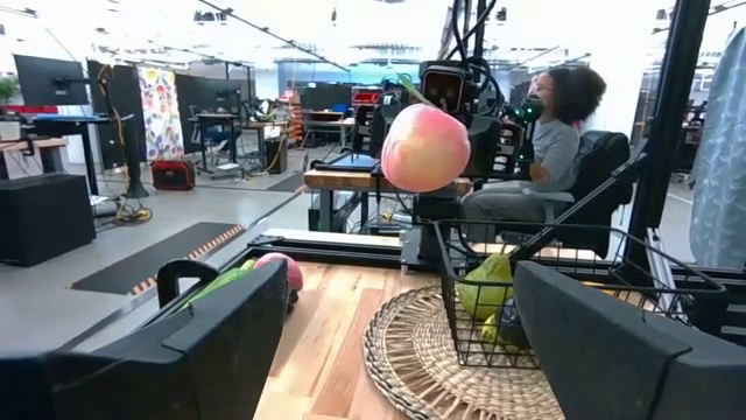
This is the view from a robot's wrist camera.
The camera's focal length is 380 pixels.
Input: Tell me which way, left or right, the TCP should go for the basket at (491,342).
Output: right
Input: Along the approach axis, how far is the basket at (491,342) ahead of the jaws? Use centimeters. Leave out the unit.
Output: 28.7
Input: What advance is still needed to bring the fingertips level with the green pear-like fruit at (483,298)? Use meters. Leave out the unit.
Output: 0.323
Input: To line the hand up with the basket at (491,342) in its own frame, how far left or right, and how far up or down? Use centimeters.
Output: right 13.2, down 25.4
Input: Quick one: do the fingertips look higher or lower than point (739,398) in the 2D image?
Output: higher
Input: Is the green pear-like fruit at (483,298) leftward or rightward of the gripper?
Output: right
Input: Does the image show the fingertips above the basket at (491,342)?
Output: yes
